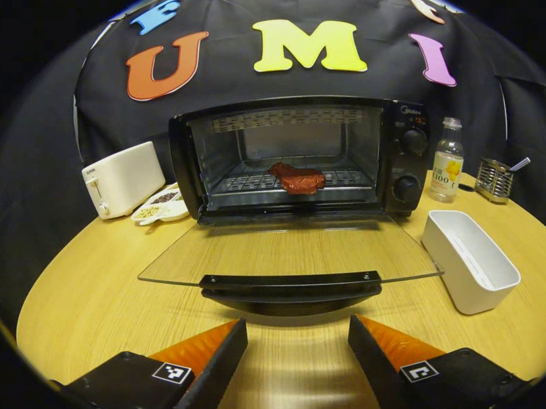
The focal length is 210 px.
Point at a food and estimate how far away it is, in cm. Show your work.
Location: (300, 180)
Edge pixels: (274, 176), (324, 186)
Span in the image = √((324 − 274)² + (186 − 176)²) = 51 px
Real span ≈ 6.8 cm
Depth = focal length × real span / span in the image = 210 × 6.8 / 51 = 28.0 cm
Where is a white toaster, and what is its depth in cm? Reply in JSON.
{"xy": [124, 178], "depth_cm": 33.6}
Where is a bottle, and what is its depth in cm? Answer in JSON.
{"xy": [449, 148], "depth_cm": 27.1}
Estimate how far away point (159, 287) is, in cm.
20.0
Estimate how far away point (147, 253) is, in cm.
25.8
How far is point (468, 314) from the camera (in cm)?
13.9
